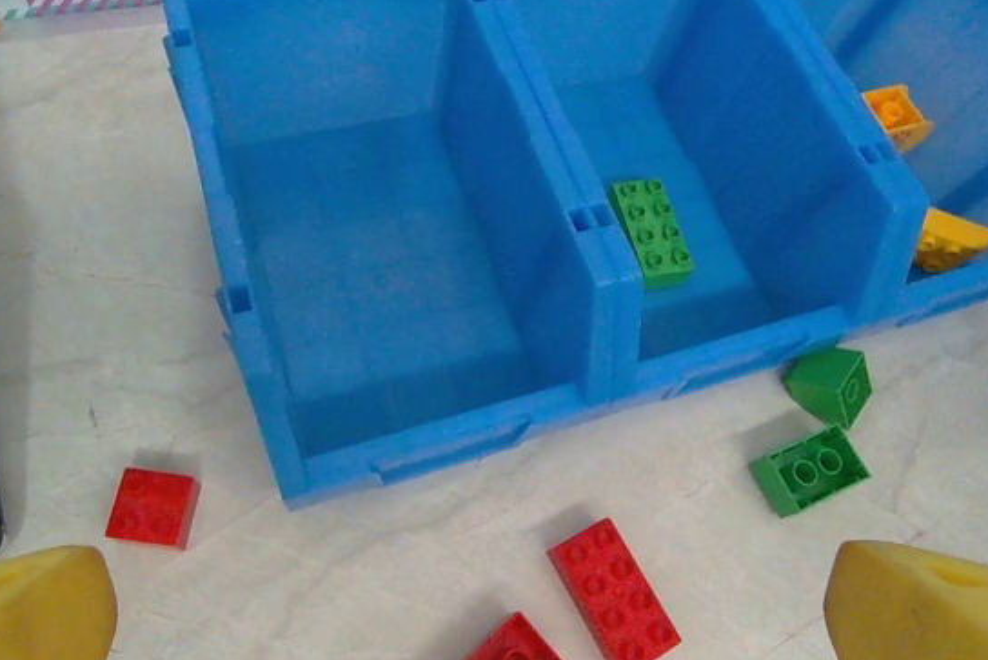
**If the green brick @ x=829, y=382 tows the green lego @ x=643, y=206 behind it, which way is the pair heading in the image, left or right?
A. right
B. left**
A

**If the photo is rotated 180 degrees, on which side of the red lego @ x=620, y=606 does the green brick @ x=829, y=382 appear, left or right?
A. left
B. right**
A

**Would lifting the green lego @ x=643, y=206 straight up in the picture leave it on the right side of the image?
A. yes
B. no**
A

